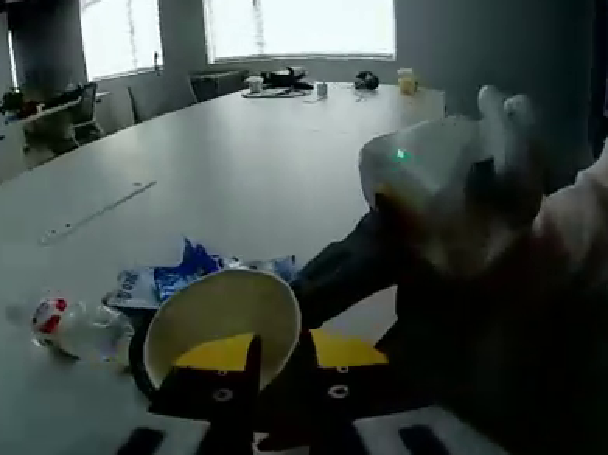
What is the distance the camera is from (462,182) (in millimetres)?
101

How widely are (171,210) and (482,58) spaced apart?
2.271 m

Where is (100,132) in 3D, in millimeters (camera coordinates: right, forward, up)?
(-2024, 2702, 899)

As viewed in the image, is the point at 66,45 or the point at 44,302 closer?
the point at 44,302

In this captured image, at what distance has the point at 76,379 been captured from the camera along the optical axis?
0.249m

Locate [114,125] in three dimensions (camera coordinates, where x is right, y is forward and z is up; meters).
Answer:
(-2.304, 3.356, 1.201)

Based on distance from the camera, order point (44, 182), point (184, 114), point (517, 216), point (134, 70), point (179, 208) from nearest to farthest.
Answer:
1. point (517, 216)
2. point (179, 208)
3. point (44, 182)
4. point (184, 114)
5. point (134, 70)

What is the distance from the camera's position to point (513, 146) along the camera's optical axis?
9.1 centimetres

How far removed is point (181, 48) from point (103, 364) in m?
3.406

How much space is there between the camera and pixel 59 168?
2.602 ft

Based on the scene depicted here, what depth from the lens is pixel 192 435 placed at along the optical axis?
5.8 centimetres

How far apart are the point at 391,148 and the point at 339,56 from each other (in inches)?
101.42

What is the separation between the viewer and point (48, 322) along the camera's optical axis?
247mm

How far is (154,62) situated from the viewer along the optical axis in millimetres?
3025

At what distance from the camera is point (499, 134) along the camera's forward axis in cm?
9.6

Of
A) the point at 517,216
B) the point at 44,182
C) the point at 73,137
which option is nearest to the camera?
the point at 517,216

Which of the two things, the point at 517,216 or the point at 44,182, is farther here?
the point at 44,182

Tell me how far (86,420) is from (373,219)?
303 mm

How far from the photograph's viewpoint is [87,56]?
3.438 metres

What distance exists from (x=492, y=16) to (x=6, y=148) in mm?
4278

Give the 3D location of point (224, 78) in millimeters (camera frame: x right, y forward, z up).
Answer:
(-656, 2471, 1236)

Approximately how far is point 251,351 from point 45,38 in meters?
6.287

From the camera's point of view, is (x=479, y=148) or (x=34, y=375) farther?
(x=34, y=375)
